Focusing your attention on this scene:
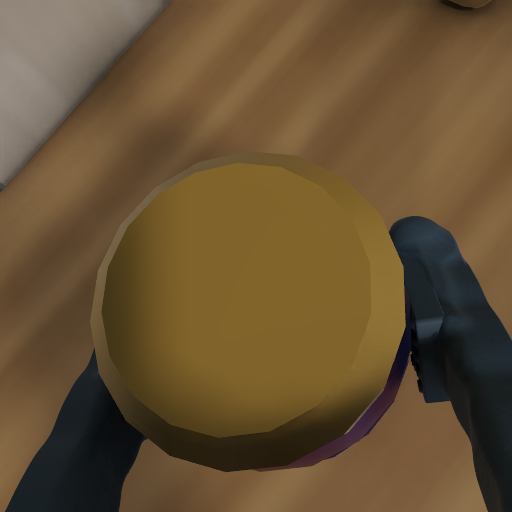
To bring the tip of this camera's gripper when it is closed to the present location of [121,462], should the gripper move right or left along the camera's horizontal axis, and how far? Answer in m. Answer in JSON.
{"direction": "left", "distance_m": 0.035}

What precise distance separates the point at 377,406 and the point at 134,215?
5.6 cm

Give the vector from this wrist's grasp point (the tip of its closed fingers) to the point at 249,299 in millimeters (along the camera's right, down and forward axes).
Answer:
(-9, -3, -61)

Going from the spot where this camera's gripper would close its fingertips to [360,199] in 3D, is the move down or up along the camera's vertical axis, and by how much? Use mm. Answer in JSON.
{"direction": "up", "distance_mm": 19}

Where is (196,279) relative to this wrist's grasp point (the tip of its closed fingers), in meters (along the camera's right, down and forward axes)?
(-0.017, -0.006, -0.058)

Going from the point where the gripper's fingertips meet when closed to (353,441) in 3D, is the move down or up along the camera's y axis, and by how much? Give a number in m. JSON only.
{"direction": "down", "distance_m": 0.025}

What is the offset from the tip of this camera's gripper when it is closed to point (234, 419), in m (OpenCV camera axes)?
(-0.011, 0.013, -0.066)

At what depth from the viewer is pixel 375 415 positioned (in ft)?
0.299

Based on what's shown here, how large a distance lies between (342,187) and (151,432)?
0.049 m

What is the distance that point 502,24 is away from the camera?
0.844 feet

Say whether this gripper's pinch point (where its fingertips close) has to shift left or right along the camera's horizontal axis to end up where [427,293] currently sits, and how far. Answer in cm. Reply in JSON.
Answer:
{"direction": "right", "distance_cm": 2.7}

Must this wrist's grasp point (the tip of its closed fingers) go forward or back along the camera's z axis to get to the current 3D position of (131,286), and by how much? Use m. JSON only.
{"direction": "back", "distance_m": 0.055}

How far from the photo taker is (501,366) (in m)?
0.081

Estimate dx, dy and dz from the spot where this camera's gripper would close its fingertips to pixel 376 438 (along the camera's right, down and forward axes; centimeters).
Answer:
(4.4, 6.9, 7.6)

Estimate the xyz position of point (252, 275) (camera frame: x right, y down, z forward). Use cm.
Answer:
(-0.1, 0.3, 7.6)

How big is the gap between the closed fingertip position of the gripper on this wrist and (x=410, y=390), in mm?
110

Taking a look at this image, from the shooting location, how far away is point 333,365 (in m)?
0.069

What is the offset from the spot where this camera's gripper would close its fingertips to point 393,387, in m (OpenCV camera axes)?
(0.018, 0.015, -0.044)

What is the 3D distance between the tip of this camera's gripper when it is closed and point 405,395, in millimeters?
110

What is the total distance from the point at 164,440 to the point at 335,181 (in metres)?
0.049
